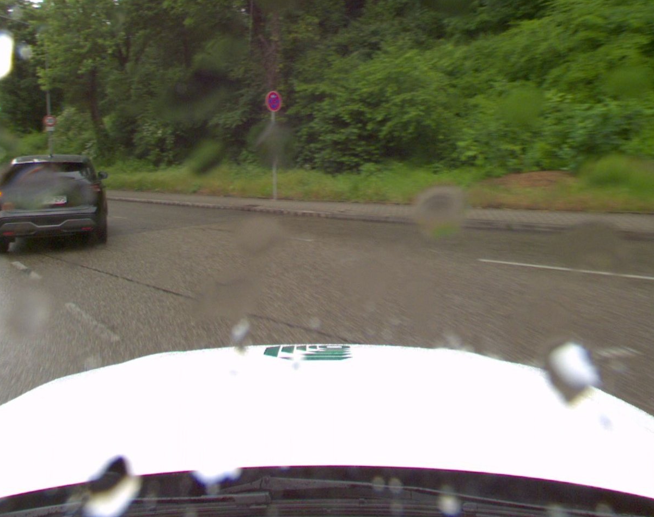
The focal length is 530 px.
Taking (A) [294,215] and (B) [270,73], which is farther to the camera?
(B) [270,73]

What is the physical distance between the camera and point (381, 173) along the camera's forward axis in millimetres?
16151

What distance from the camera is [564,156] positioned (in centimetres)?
1364

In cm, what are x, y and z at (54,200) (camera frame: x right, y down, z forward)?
(-419, -86, 789)

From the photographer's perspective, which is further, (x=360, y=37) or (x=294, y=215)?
(x=360, y=37)

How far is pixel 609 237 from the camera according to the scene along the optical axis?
355 inches

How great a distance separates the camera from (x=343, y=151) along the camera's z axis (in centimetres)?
1740

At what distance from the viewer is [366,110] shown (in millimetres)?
16301

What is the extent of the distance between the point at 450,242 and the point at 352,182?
6229 mm

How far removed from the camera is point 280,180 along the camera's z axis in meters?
17.2

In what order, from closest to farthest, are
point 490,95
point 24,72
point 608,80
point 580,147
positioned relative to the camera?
point 580,147 → point 608,80 → point 490,95 → point 24,72

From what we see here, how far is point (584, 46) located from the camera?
15915 mm

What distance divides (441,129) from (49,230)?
1126 centimetres

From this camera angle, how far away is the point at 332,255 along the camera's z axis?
780cm

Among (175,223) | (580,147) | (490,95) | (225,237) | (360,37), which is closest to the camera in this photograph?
(225,237)

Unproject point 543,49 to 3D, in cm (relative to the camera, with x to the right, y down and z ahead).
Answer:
(663, -629, 1566)

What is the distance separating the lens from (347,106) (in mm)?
17192

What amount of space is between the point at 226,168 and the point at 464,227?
1231 cm

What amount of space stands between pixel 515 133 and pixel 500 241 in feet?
25.3

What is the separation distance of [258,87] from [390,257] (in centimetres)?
1695

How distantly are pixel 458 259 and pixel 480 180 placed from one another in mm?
8004

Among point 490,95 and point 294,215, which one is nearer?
point 294,215

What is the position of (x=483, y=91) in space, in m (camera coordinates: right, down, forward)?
(5.60, -5.89, 18.55)
